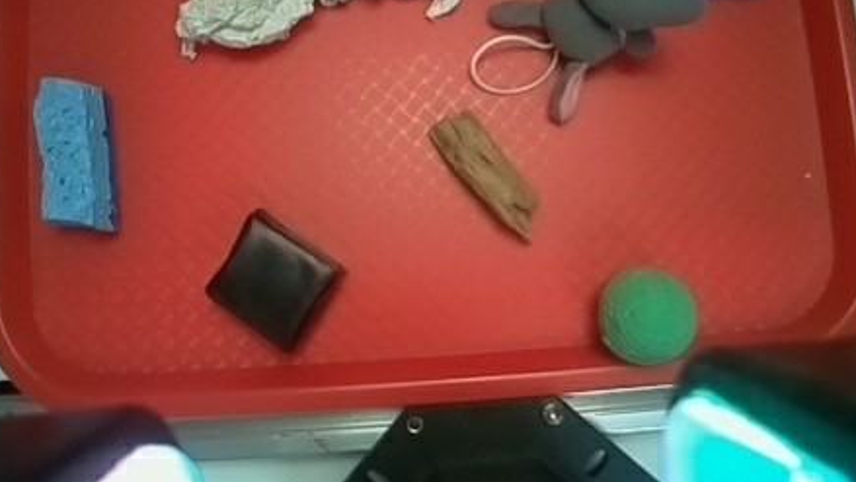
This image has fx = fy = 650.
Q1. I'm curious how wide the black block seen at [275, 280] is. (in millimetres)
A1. About 44 mm, judging by the image.

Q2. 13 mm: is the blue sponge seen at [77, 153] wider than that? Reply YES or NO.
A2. YES

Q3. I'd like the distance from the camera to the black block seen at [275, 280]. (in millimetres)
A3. The black block seen at [275, 280] sits about 265 mm away.

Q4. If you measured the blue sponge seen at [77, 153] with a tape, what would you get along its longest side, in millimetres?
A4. Probably 64 mm.

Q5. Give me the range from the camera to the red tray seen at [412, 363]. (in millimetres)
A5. Approximately 279 mm.

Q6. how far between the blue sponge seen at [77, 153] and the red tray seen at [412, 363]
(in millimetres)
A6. Somewhere around 171 mm.

